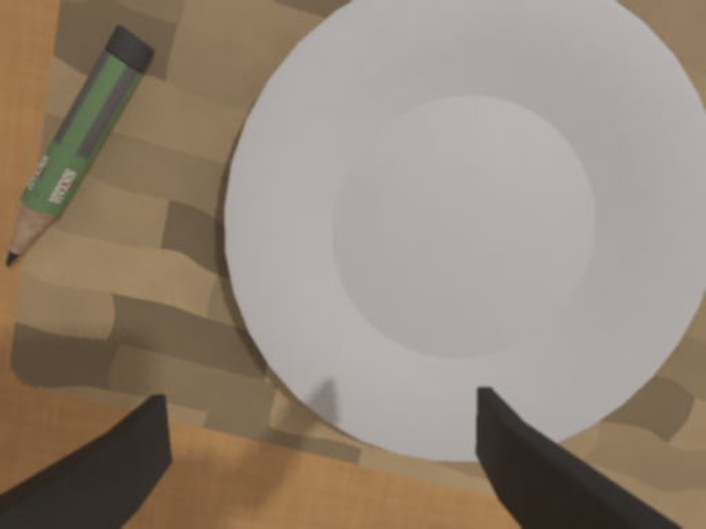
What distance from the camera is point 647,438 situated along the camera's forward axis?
0.816 ft

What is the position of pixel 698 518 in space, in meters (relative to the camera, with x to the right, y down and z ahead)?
(0.220, 0.162, 0.258)

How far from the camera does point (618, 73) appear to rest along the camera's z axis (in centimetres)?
19.9

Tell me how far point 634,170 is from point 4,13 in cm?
33.5

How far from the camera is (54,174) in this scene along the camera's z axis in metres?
0.20

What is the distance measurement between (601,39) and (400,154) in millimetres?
109

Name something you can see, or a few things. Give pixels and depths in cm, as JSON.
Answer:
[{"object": "plate", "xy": [469, 216], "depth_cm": 22.2}, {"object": "marker", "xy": [80, 135], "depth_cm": 20.0}]

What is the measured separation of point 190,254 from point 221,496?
154 millimetres

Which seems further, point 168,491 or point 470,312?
point 168,491

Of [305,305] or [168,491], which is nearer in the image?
[305,305]

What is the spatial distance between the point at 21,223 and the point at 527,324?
277mm

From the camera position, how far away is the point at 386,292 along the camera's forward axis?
22.8 centimetres

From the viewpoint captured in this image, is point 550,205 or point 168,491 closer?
point 550,205

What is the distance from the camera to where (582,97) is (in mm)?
206

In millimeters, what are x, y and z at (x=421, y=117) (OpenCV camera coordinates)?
(36, -77, 213)

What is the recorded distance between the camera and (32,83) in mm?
213

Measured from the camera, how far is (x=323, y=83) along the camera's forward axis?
19.9 centimetres

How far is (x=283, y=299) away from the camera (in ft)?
0.71
